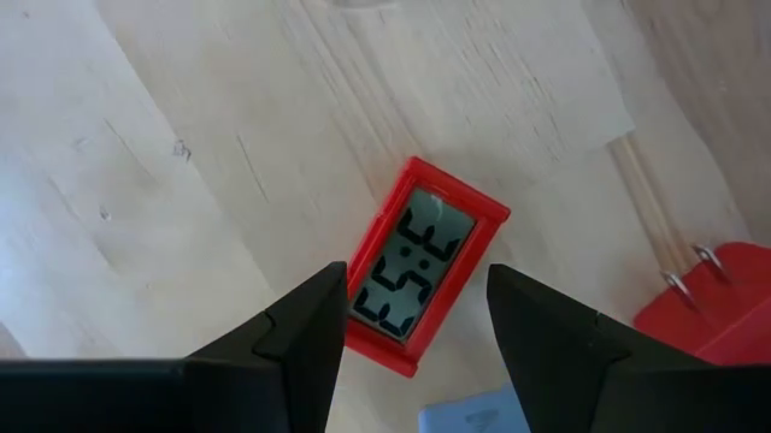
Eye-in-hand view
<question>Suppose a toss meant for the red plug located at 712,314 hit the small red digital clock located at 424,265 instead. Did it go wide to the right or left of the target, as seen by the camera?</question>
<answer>Left.</answer>
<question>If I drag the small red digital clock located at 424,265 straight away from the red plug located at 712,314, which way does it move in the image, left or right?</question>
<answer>Left.</answer>
